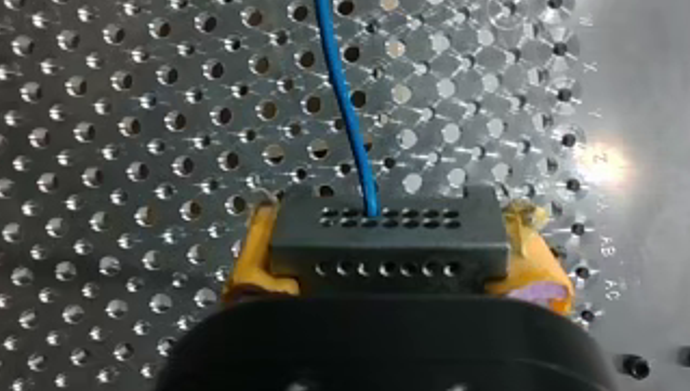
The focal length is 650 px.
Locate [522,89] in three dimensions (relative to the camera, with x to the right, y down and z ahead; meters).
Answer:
(0.082, -0.049, 0.295)

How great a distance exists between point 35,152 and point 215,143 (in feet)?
0.260

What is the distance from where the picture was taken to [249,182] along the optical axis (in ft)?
1.013

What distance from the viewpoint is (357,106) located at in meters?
0.307

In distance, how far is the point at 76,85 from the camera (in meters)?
0.303

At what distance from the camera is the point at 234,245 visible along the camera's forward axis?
308 mm

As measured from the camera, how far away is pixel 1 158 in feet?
1.005

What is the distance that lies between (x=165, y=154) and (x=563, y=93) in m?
0.184

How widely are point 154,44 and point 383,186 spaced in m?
0.121

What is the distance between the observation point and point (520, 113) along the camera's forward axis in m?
0.297

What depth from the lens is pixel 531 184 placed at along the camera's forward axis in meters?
0.300

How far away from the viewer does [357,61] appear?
0.987 ft

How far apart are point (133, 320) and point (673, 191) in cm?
25.8

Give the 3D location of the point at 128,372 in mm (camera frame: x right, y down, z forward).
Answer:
(-98, 81, 306)

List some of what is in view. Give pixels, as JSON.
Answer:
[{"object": "black connector", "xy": [386, 232]}, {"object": "blue cable", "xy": [349, 106]}]
